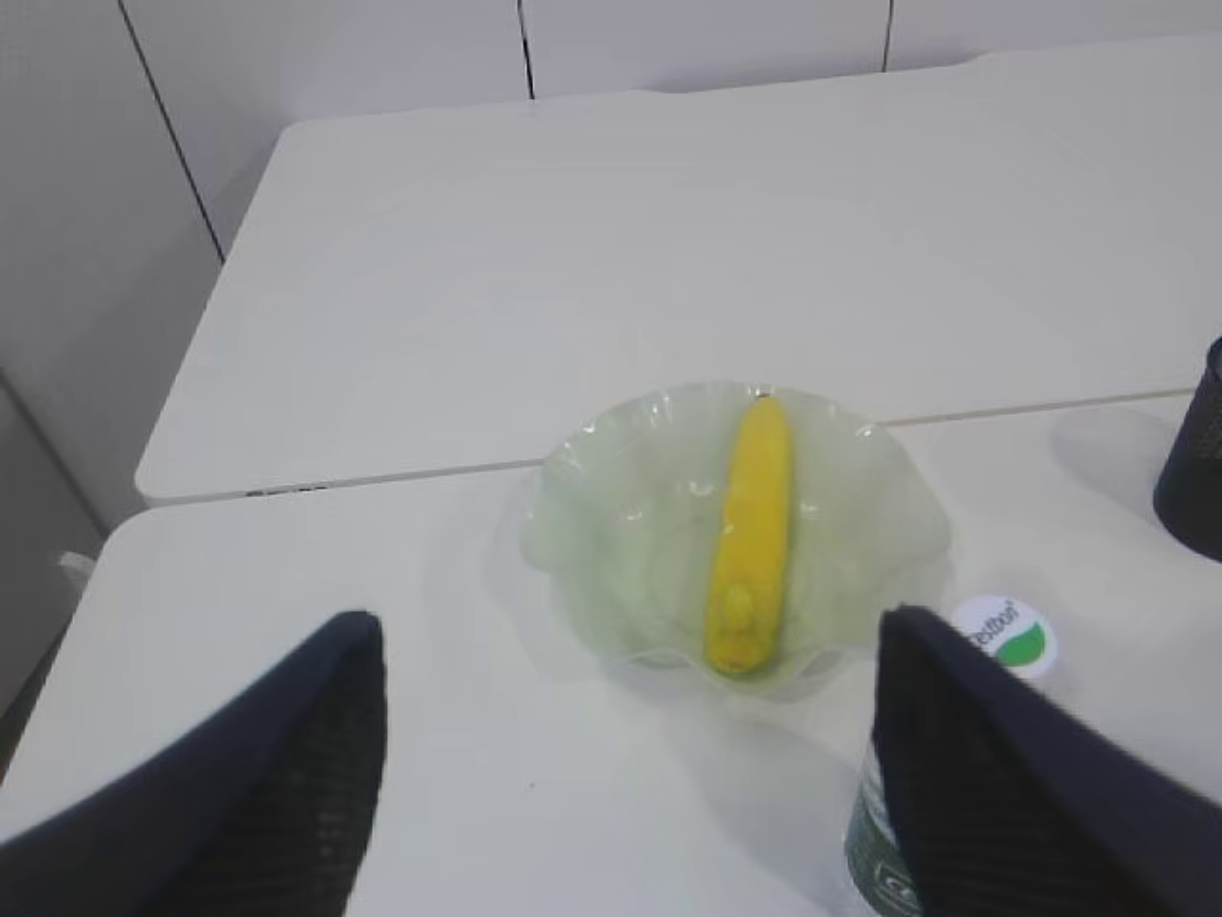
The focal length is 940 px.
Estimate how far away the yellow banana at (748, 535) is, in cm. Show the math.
True size ≈ 3.6 cm
Edge pixels: (722, 532), (788, 541)
Apparent size = √((788 − 722)² + (541 − 532)²) = 67 px
Depth = focal length × true size ÷ apparent size = 940 × 3.6 ÷ 67 = 50.5 cm
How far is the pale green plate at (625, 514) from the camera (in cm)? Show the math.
True size ≈ 22.6 cm
Edge pixels: (540, 489), (941, 578)
Apparent size = √((941 − 540)² + (578 − 489)²) = 411 px
Depth = focal length × true size ÷ apparent size = 940 × 22.6 ÷ 411 = 51.7 cm
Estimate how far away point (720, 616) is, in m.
0.417
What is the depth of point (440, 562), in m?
0.553
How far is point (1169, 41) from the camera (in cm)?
104.3
